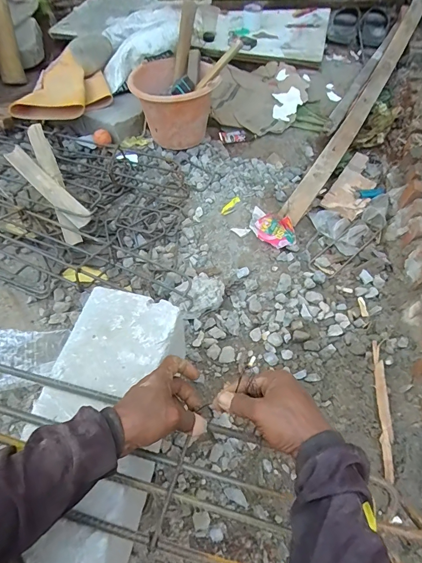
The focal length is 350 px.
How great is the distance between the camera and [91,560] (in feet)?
1.229

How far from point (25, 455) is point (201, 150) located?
0.907 m

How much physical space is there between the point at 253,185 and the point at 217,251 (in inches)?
10.27

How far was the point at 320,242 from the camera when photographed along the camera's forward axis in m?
0.910

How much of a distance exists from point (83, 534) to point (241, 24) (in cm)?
159.0

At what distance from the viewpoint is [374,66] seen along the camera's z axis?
115.9 centimetres

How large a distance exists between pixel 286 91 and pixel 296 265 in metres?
0.686

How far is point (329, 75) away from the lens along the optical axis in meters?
1.208

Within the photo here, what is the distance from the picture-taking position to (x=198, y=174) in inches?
39.02

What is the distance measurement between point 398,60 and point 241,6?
0.623 metres

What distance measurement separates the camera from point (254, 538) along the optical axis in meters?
0.536

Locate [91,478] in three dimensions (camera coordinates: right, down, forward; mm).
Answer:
(-110, 182, 326)

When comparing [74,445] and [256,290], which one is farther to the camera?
[256,290]

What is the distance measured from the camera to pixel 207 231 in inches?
35.36

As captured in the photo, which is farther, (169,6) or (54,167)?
(169,6)

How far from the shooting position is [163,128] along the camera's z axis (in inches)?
38.09

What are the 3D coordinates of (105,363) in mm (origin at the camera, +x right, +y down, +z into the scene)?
(-149, 116, 500)

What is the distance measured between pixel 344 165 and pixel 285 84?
38.2 centimetres

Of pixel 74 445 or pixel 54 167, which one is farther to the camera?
pixel 54 167

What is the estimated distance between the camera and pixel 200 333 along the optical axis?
29.37 inches

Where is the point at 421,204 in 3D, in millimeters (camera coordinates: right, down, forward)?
(496, -182, 826)

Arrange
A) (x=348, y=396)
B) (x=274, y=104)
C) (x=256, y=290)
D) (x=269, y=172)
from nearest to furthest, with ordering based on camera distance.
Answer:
(x=348, y=396) < (x=256, y=290) < (x=269, y=172) < (x=274, y=104)

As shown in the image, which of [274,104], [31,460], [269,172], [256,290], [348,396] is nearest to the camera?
[31,460]
